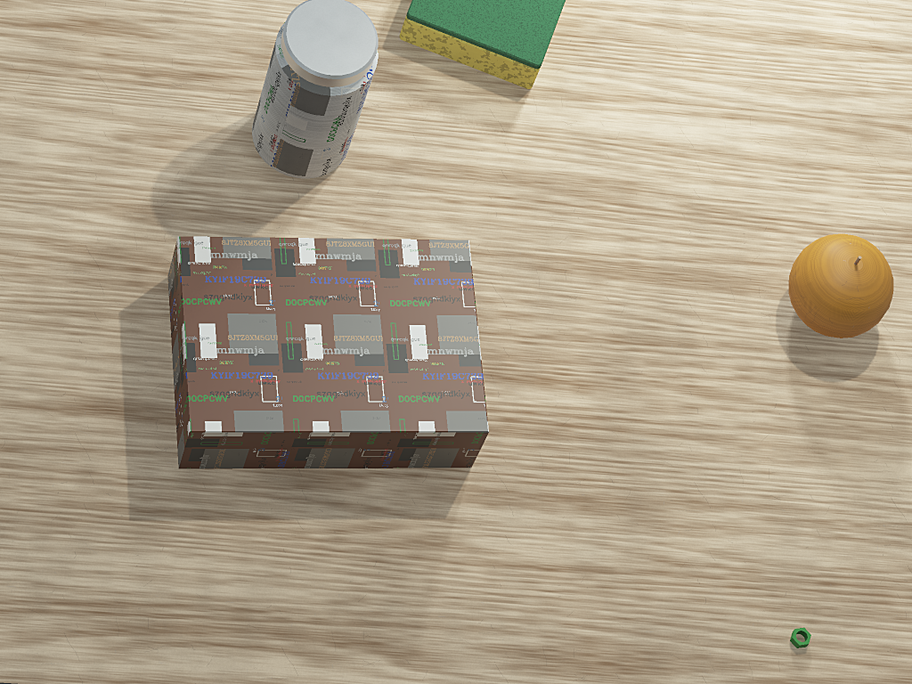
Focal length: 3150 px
| the point at (327, 431) z distance from camera (metres) | 2.21 |
| the nut located at (804, 634) depth (metres) | 2.28 |
| point-to-point distance the nut located at (804, 634)–the point at (69, 123) (metres) | 0.66 |
| camera-to-jar located at (315, 87) distance (metres) | 2.26 |
